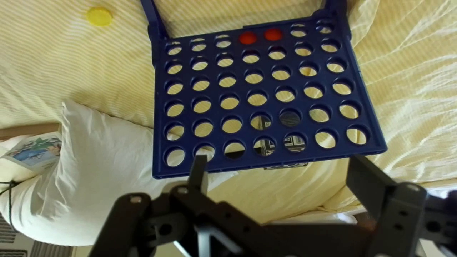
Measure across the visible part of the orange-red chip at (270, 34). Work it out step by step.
Real span ≈ 2.5 cm
Edges: (264, 34), (282, 34)
Span in pixels = 282 - 264 = 18 px
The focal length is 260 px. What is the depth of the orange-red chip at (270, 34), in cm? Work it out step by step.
Distance = focal length · real span / span in pixels = 260 · 2.5 / 18 = 36.1 cm
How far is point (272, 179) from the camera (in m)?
1.028
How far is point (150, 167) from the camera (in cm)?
61.5
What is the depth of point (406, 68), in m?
0.489
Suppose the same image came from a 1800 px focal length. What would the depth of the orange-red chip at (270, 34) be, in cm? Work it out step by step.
Distance = focal length · real span / span in pixels = 1800 · 2.5 / 18 = 250.0 cm
